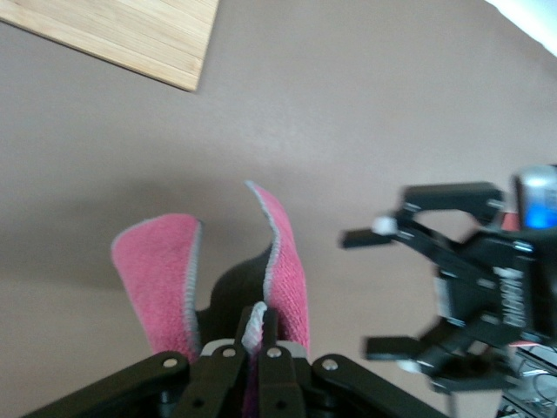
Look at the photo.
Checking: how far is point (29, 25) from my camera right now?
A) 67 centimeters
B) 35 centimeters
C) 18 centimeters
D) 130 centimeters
B) 35 centimeters
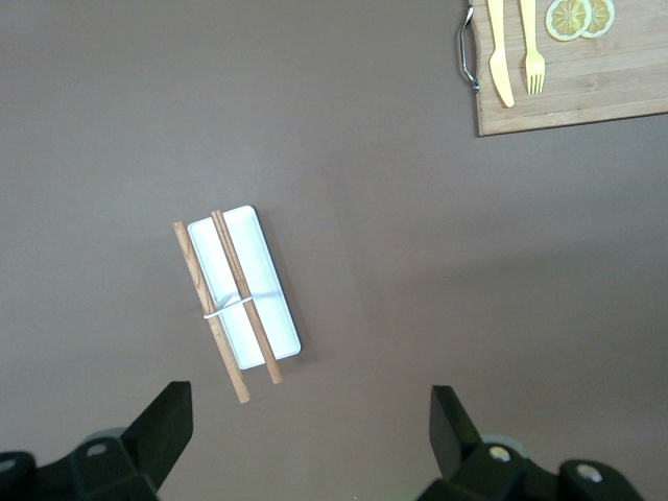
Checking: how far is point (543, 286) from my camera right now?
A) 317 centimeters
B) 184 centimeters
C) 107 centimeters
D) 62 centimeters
D) 62 centimeters
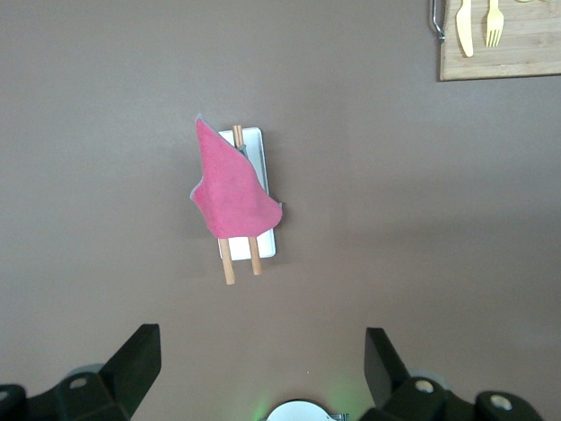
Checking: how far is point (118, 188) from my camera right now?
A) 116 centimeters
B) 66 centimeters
B) 66 centimeters
